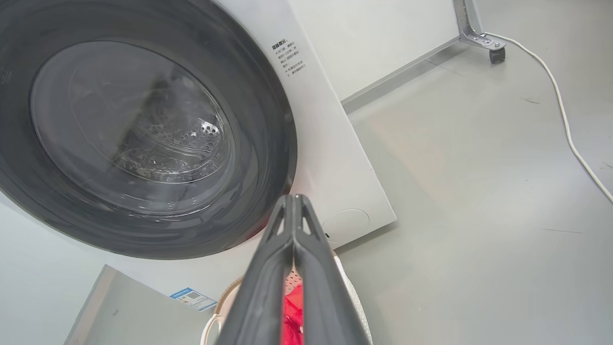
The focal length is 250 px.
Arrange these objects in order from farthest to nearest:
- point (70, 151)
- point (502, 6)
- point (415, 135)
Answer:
point (502, 6) > point (415, 135) > point (70, 151)

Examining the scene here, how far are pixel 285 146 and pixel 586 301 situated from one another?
507 mm

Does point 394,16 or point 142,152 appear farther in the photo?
point 394,16

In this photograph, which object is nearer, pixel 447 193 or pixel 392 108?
pixel 447 193

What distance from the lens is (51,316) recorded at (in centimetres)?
88.1

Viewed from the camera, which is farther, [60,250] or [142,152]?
[60,250]

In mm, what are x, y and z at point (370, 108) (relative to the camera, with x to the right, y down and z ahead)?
(269, -269, 1114)

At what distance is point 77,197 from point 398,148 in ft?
2.662

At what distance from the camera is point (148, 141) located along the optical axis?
17.96 inches

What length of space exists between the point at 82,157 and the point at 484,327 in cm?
73.6

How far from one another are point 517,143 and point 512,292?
380 mm

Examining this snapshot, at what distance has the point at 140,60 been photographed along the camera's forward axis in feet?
1.197

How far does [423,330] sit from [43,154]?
0.707 meters

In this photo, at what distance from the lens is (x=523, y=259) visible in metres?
0.428

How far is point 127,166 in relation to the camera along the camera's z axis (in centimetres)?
47.2

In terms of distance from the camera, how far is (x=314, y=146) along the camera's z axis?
46.0 centimetres

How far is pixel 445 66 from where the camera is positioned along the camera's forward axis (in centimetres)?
104.0

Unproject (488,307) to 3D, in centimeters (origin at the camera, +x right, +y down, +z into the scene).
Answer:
(30.4, 22.4, 40.2)

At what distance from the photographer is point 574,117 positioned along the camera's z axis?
0.578m

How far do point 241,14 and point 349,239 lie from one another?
1.566 ft

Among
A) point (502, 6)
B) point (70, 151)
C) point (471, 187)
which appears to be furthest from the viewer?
point (502, 6)

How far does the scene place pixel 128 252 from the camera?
1.600 feet

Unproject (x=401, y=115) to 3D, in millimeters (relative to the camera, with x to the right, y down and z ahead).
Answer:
(345, -206, 953)
